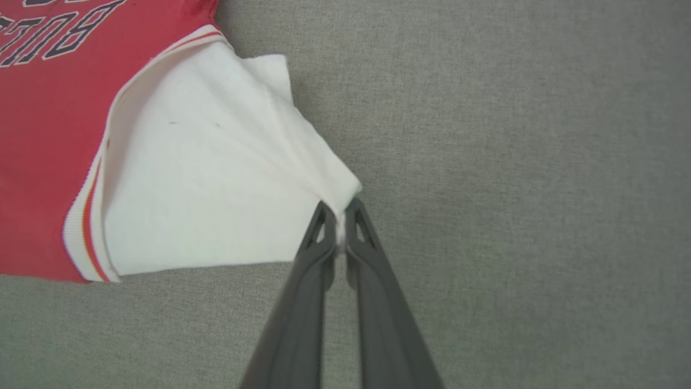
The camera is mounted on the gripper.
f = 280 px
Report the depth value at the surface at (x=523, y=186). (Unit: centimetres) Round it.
17 centimetres
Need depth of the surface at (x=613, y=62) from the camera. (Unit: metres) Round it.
0.19 metres
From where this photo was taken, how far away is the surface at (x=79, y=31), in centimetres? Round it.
20 centimetres
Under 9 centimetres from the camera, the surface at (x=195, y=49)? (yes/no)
no
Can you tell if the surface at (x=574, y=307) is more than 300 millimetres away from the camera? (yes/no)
no
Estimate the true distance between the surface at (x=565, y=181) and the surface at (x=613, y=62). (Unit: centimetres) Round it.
10 centimetres
